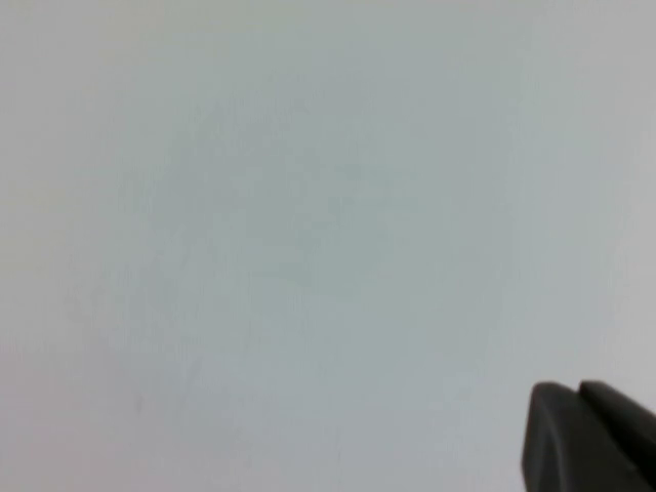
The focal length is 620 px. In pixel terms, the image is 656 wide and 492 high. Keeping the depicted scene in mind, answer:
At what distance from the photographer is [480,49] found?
0.360m

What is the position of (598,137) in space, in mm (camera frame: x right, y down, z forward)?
(162, -67, 363)

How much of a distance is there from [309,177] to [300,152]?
16 millimetres

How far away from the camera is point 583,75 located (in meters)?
0.360

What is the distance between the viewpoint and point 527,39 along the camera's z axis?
359 millimetres

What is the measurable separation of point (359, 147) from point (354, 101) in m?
0.026

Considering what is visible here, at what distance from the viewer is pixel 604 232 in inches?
14.53

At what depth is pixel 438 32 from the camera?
35.9 centimetres

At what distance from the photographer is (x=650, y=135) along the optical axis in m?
0.363

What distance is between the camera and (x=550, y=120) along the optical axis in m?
0.363

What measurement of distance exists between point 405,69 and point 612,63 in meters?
0.118

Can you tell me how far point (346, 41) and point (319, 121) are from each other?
4.8 cm

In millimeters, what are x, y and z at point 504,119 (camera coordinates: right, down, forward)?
(108, -78, 364)

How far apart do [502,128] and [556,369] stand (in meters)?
0.149

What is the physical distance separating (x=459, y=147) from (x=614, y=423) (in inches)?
11.28

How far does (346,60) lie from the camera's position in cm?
36.2

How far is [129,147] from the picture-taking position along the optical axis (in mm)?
370

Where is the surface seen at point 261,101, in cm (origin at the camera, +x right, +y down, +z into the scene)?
(-3.4, -8.9, 36.5)
